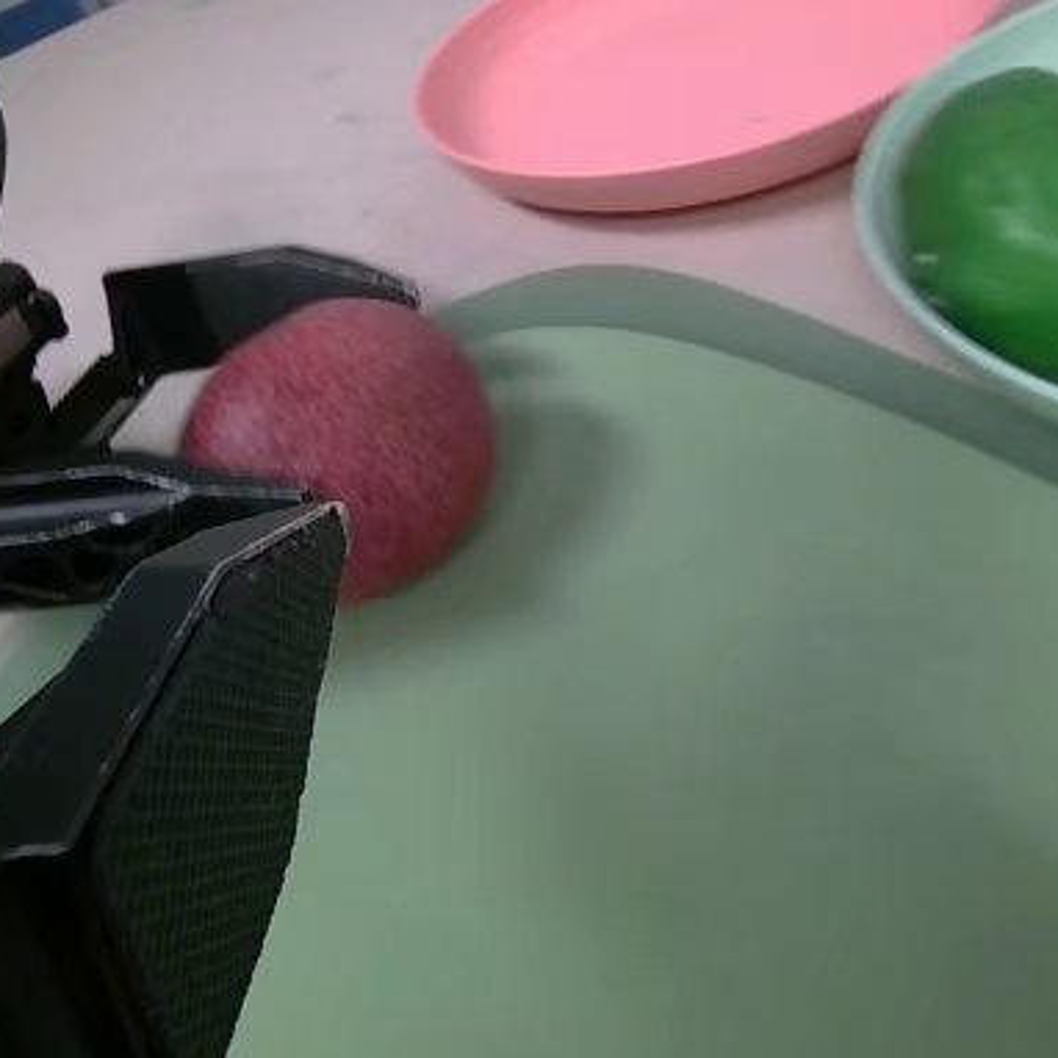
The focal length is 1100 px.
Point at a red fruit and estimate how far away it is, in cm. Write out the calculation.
Location: (355, 402)
Endpoints: (255, 338), (464, 532)
Size in the image = sqrt((464 - 255)^2 + (532 - 338)^2) = 285 px
True size ≈ 5.4 cm
Depth = focal length * true size / size in the image = 1100 * 5.4 / 285 = 20.8 cm
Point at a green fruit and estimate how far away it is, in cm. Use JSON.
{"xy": [1045, 203], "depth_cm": 20.9}
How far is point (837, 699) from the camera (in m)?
0.19
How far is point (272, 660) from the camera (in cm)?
8.3
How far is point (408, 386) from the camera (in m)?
0.21
